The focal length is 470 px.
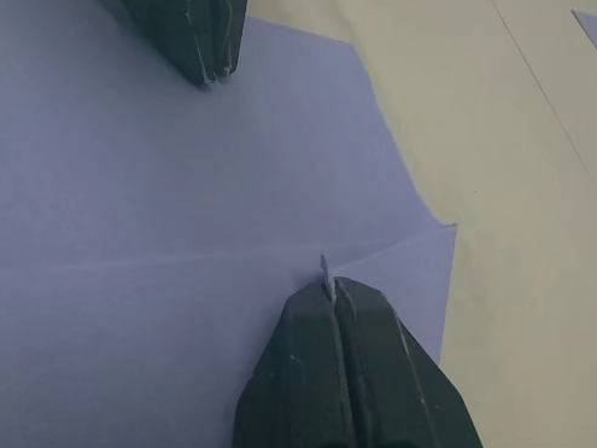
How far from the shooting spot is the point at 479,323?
0.13m

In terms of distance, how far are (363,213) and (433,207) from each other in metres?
0.03

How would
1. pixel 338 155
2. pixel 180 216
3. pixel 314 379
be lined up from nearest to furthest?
pixel 314 379 < pixel 180 216 < pixel 338 155

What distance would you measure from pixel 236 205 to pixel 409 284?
0.158ft

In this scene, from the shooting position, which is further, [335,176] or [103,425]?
[335,176]

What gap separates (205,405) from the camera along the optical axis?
3.05 inches

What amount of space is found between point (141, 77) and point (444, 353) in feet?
0.31

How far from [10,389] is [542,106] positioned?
0.26m

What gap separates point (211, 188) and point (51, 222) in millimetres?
33

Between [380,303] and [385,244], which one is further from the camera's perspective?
[385,244]

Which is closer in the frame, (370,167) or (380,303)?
(380,303)

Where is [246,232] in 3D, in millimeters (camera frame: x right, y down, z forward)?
(-11, 2, 98)

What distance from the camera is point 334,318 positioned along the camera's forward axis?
76 millimetres

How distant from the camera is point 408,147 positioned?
0.15 metres

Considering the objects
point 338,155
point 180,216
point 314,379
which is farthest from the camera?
point 338,155

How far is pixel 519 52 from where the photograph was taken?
26.4cm

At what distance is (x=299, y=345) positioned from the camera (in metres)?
0.07

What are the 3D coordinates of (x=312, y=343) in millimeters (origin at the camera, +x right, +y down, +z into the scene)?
(2, 18, 69)

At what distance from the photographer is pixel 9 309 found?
71 mm

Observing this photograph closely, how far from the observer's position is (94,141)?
0.301 feet

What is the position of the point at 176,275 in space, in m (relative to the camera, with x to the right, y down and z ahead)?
(-0.022, 0.010, 0.086)

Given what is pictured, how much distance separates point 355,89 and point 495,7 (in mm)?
177

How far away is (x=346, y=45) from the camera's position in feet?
0.54
